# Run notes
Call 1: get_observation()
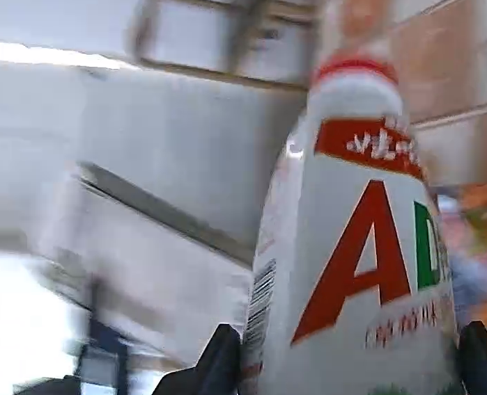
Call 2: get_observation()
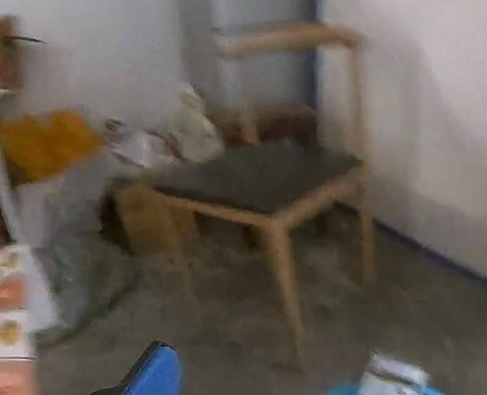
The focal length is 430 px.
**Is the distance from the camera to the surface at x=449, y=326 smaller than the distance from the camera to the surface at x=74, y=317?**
yep

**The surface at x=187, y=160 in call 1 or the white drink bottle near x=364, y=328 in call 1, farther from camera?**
the surface at x=187, y=160 in call 1

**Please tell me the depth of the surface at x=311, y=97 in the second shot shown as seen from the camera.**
around 181cm

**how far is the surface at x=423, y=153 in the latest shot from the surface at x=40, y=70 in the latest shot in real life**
around 178cm

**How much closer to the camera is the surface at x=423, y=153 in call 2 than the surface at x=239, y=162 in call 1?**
79cm

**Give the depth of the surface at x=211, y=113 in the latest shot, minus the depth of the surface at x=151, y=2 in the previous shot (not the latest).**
45cm

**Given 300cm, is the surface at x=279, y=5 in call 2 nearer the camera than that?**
yep

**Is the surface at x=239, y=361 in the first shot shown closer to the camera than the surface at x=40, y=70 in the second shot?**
yep

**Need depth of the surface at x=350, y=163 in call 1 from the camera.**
around 12cm

